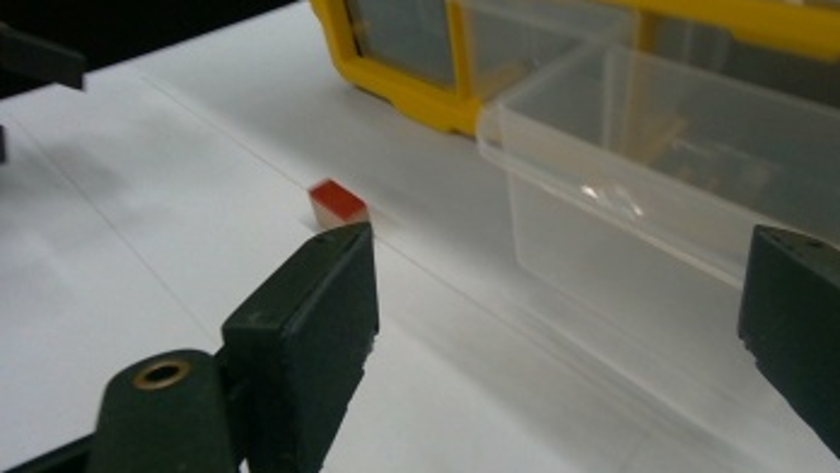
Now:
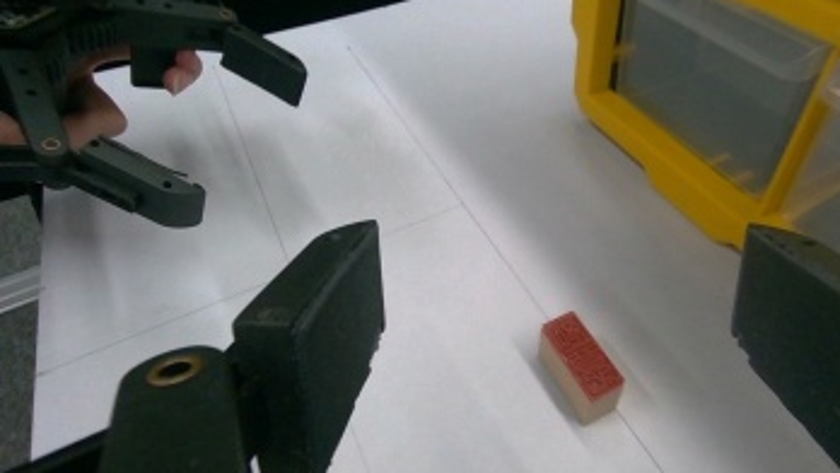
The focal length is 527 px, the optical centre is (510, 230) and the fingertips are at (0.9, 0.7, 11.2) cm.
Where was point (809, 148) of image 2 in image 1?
[465, 42]
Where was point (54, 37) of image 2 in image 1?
out of view
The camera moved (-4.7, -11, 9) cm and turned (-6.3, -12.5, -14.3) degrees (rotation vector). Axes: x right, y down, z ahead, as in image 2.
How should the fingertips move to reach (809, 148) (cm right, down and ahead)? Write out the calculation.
Same point in image 1: (465, 42)
Lens distortion: small
With the camera's turn undone = (465, 42) rotated by (6.3, 12.5, 14.3) degrees = (639, -20)
Disparity in x = 639 - 809 = -170 px
Pixels from centre = 639 - 510 = 129 px
Depth = (focal length * move right - pixels from centre * move ahead) / disparity = (527 * (-4.7) - 129 * 9) / (-170) = (-2476.9 - 1161) / (-170) = -3637.9 / (-170) = 21.4 cm
Right of the camera ≈ 12.3 cm
Down from the camera ≈ -3.4 cm
Offset = (right, down, depth) - fingertips = (12.3, -3.4, 21.4) - (0.9, 0.7, 11.2) = (11.4, -4.1, 10.2) cm
Would closing now pinch that exact spot? no
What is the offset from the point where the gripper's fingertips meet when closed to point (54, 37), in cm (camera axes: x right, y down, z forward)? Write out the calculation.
Same point in image 1: out of view, so can't triangulate
Depth ≈ 20.4 cm
Right of the camera ≈ -17.9 cm
Down from the camera ≈ -7.6 cm
Offset = (right, down, depth) - fingertips = (-17.9, -7.6, 20.4) - (0.9, 0.7, 11.2) = (-18.8, -8.3, 9.2) cm
Would closing now pinch that exact spot? no
